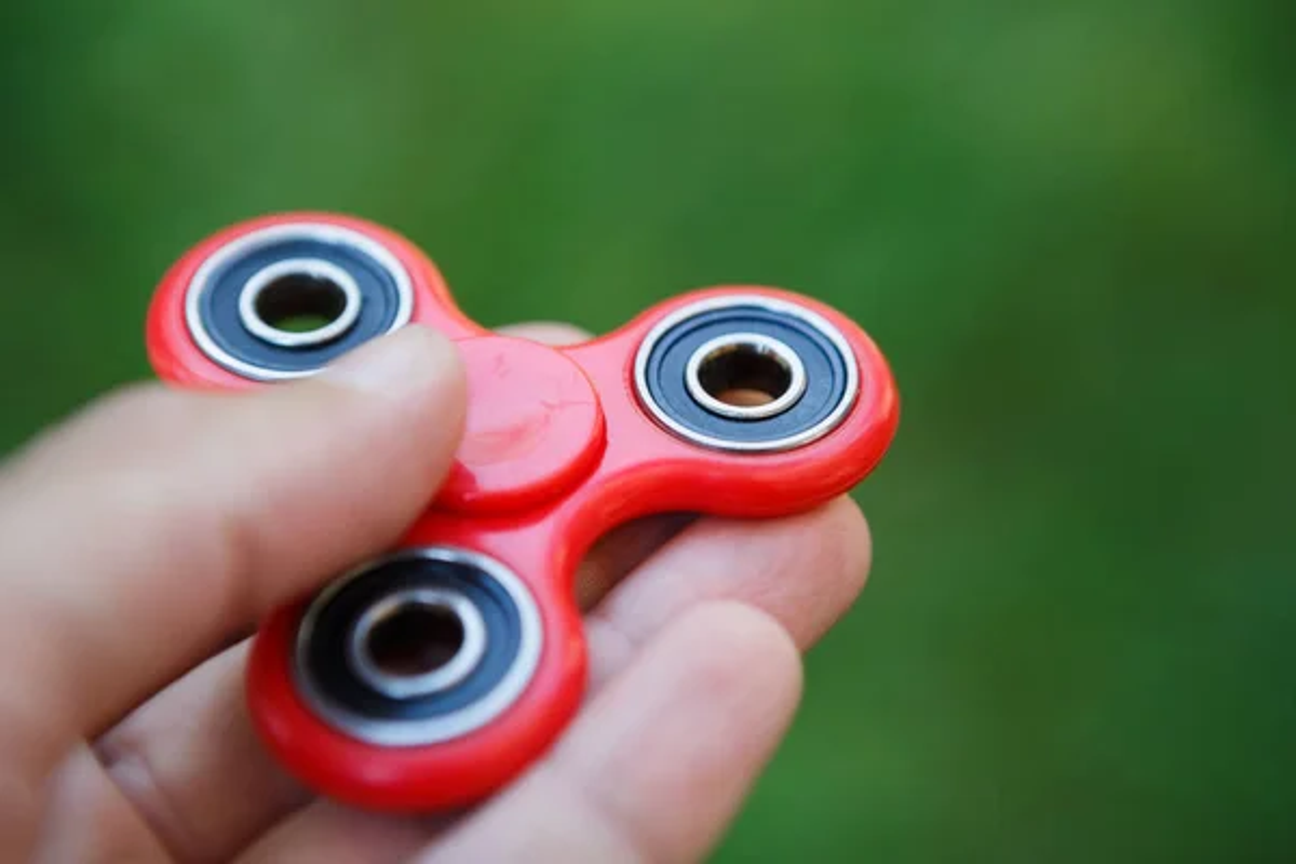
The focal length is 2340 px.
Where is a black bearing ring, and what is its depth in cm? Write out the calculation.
Pixel: (435, 690)
Opposite edges: (299, 681), (538, 616)
Span in the image = √((538 - 299)² + (681 - 616)²) = 248 px
Actual span ≈ 2.2 cm
Depth = focal length · actual span / span in the image = 2340 · 2.2 / 248 = 20.8 cm
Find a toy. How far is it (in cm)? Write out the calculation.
Pixel: (510, 493)
Opposite edges: (258, 636), (867, 338)
Span in the image = √((867 - 258)² + (636 - 338)²) = 678 px
Actual span ≈ 6.5 cm
Depth = focal length · actual span / span in the image = 2340 · 6.5 / 678 = 22.4 cm
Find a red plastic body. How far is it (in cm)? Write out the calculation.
Pixel: (530, 506)
Opposite edges: (251, 675), (854, 325)
Span in the image = √((854 - 251)² + (675 - 325)²) = 697 px
Actual span ≈ 6.7 cm
Depth = focal length · actual span / span in the image = 2340 · 6.7 / 697 = 22.5 cm
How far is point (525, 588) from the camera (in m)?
0.21
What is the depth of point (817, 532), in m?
0.23
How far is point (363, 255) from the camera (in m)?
0.25
